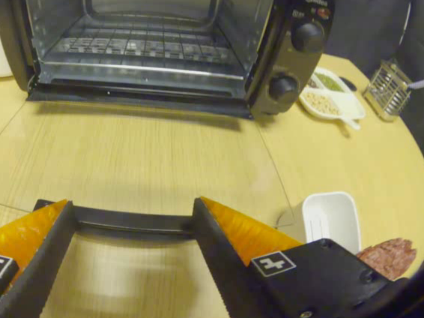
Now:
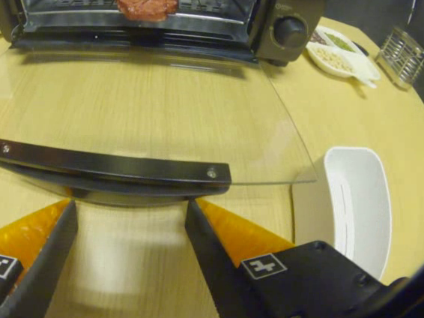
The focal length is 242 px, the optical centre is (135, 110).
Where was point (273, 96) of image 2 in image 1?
[265, 148]
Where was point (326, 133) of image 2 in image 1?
[310, 178]
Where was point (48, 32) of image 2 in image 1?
[62, 85]
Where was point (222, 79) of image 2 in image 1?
[220, 132]
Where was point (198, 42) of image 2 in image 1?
[201, 99]
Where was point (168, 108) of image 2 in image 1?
[174, 162]
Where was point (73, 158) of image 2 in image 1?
[106, 216]
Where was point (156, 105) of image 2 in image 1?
[163, 159]
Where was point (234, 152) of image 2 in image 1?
[230, 199]
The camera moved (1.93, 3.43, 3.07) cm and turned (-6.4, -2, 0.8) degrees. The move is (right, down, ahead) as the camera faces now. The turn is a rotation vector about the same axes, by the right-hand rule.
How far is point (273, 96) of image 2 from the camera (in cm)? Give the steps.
Same point in image 1: (265, 148)
Lens distortion: too large to triangulate
Depth by eye ≈ 22.0 cm
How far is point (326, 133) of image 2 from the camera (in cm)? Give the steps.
Same point in image 1: (310, 178)
Lens distortion: too large to triangulate
Depth by eye ≈ 18.2 cm
